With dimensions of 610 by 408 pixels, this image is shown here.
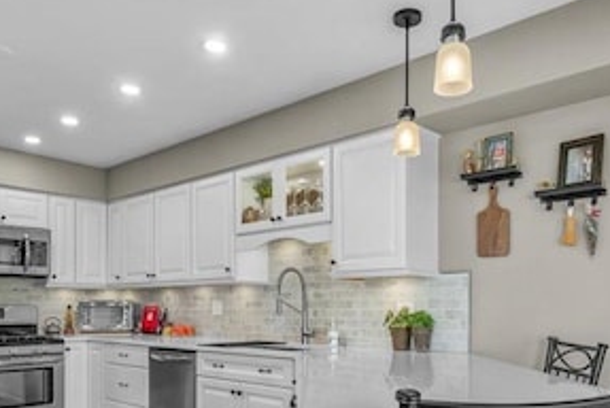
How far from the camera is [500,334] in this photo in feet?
9.75

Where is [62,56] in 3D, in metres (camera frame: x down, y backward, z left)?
(-0.74, -3.27, 1.26)

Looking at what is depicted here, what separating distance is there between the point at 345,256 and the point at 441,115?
953 mm

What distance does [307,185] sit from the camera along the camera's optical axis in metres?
3.79

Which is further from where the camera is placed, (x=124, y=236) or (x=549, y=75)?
(x=124, y=236)

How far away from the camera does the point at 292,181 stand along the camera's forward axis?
392cm

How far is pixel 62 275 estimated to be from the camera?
5.20m

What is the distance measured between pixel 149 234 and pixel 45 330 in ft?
4.43

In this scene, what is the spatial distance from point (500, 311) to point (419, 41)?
1442 millimetres

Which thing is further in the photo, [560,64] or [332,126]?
[332,126]

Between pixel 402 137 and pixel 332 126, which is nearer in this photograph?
pixel 402 137

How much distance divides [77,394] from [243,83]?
2.96 metres

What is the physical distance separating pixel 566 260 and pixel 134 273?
12.0 ft

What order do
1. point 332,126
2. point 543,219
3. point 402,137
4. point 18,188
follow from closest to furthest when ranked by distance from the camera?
point 402,137
point 543,219
point 332,126
point 18,188

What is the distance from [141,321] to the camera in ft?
17.2

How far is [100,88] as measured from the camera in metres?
3.69

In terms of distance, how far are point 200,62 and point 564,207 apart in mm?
2053

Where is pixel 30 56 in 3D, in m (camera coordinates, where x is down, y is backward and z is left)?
(-0.74, -3.28, 1.43)

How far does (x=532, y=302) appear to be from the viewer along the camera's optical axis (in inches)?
113

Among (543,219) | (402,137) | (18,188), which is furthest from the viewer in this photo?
(18,188)

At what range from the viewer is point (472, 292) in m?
3.14

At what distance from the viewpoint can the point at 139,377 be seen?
14.2 feet

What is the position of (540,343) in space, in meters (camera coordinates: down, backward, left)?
(0.71, -2.80, -1.20)
